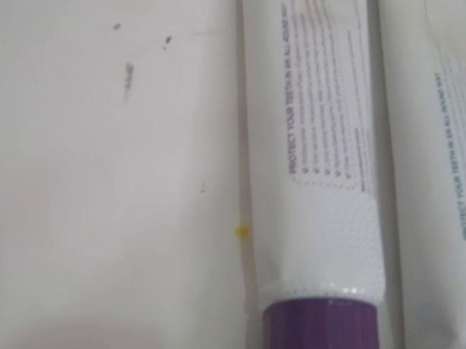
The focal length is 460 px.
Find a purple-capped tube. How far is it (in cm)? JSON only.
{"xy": [307, 104], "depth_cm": 12.3}
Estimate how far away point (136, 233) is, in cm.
11.6
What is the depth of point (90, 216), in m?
0.113
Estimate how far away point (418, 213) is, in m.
0.133
